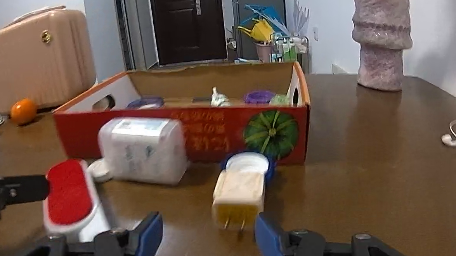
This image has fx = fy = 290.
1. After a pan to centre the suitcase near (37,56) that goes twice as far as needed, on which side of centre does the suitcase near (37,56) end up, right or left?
right
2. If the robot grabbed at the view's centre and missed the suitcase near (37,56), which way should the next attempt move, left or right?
left
